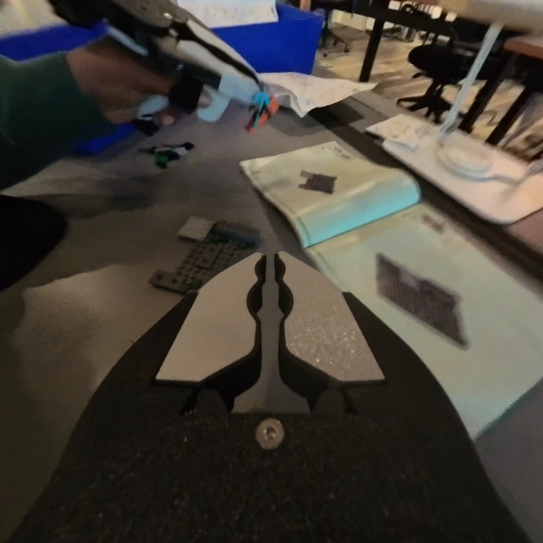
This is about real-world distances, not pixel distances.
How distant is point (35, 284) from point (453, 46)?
8.247 ft

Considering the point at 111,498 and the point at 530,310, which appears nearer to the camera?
the point at 111,498

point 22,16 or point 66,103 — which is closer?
point 66,103

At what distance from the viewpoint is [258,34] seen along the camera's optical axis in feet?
1.524

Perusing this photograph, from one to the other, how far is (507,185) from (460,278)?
21.5 cm

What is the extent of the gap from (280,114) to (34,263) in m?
0.457

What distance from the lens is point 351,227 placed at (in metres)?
0.273

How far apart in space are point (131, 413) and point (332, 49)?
4.720 meters

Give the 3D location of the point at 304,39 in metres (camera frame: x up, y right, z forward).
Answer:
(0.521, 0.075, 0.518)

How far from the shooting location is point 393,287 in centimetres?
23.1

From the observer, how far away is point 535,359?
0.643 feet

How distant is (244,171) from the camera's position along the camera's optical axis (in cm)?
34.1

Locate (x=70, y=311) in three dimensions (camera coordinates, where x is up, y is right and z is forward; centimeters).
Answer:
(-3.6, -18.3, 21.1)

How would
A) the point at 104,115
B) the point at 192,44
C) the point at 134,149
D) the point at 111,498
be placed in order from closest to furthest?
the point at 111,498 → the point at 192,44 → the point at 104,115 → the point at 134,149

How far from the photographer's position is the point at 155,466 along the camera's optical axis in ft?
0.147

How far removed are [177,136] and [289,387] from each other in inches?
17.84

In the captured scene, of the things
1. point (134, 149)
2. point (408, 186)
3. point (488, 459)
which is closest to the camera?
point (488, 459)

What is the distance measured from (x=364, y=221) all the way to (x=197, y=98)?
0.223 metres

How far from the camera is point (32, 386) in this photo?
17.6 centimetres

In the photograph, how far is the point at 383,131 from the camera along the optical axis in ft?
1.361

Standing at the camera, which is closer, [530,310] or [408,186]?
[530,310]

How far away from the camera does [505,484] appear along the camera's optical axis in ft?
0.498

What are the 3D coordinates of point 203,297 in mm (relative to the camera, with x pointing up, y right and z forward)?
(-10, -27, 93)
